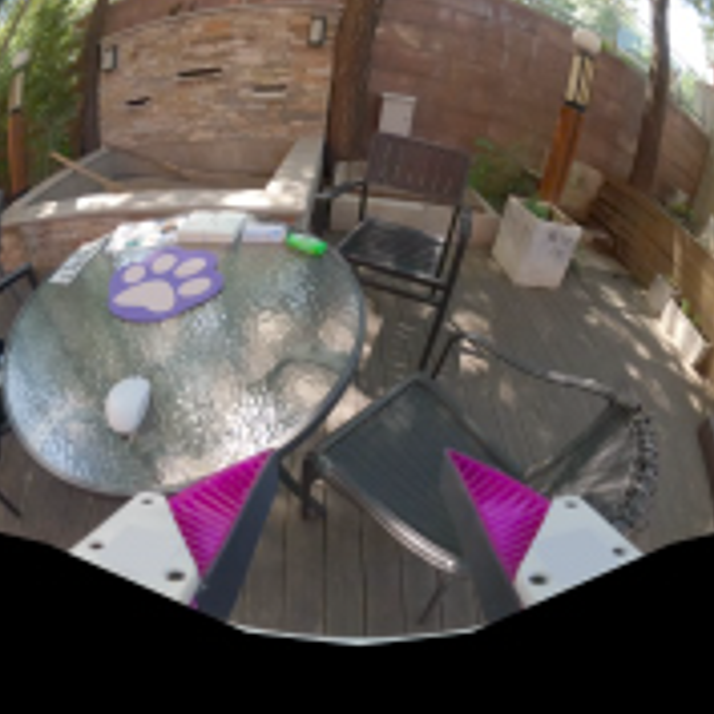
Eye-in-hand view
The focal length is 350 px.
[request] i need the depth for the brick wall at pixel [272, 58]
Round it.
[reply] Roughly 222 centimetres.
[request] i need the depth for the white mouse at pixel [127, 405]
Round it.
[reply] Roughly 39 centimetres.
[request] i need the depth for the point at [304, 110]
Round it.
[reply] Roughly 263 centimetres.
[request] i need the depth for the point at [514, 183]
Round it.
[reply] Roughly 295 centimetres.
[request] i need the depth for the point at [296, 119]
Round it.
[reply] Roughly 269 centimetres.
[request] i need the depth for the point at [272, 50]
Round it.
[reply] Roughly 215 centimetres.
